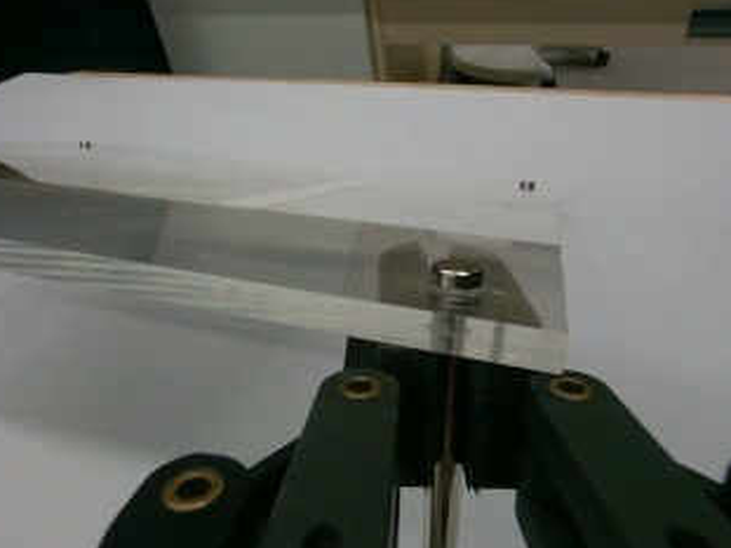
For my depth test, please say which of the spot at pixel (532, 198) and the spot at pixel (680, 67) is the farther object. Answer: The spot at pixel (680, 67).
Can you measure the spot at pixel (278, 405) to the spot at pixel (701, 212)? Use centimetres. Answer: approx 24.4 cm
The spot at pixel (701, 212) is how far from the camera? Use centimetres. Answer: Looks like 27.1 cm.
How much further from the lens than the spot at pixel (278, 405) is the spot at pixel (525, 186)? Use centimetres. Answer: Depth difference is 9.6 cm.
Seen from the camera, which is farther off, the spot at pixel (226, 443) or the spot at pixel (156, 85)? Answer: The spot at pixel (156, 85) lies farther out.
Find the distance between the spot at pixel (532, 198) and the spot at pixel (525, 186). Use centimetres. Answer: Roughly 1.3 cm in a straight line.
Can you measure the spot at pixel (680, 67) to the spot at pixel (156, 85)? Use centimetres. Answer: 184.9 cm or so.
